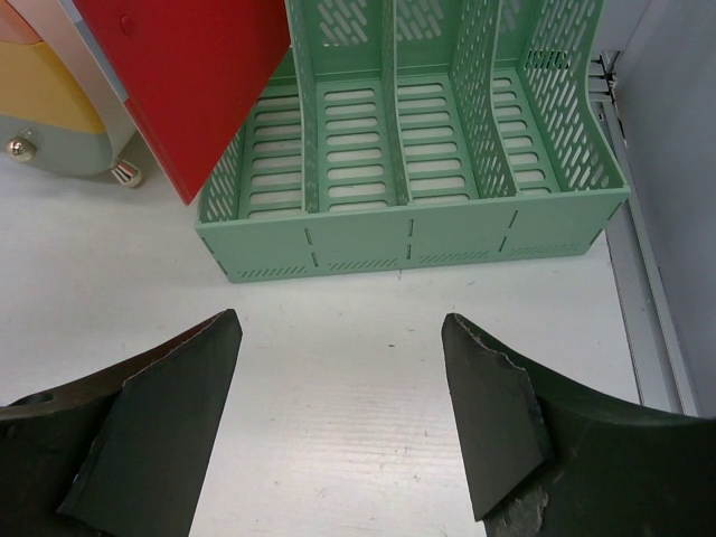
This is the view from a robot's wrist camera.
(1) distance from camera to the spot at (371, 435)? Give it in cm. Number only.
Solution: 32.8
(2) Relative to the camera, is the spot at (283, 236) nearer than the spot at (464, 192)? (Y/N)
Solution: Y.
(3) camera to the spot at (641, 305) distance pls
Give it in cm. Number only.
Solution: 37.6
